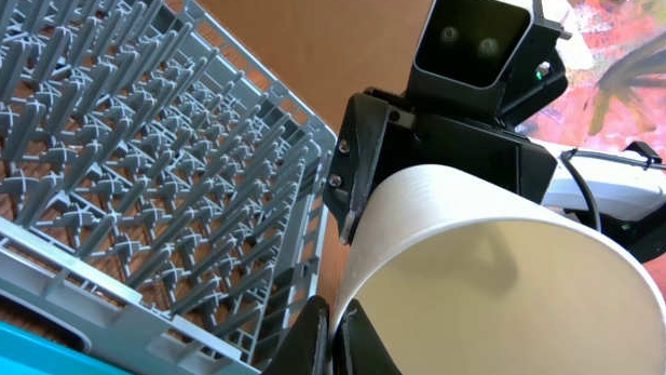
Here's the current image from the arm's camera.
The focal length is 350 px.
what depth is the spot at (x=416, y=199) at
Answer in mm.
95
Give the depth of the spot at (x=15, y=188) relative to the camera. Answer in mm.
313
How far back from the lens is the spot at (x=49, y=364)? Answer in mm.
277
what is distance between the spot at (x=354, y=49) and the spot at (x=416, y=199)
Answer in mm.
838
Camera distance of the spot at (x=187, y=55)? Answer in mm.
617
